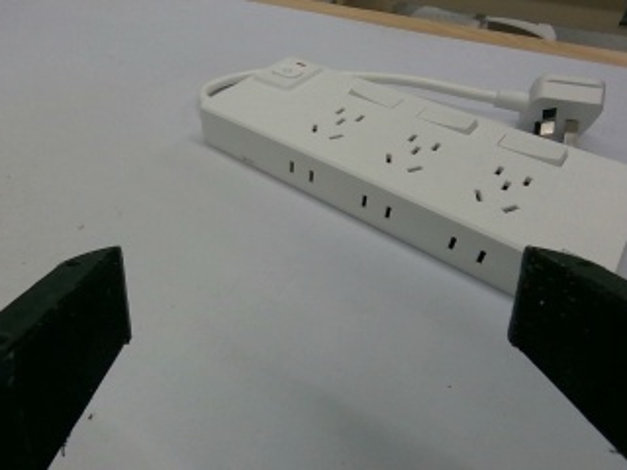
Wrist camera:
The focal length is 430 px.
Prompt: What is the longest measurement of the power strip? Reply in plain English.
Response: 21.0 centimetres, roughly.

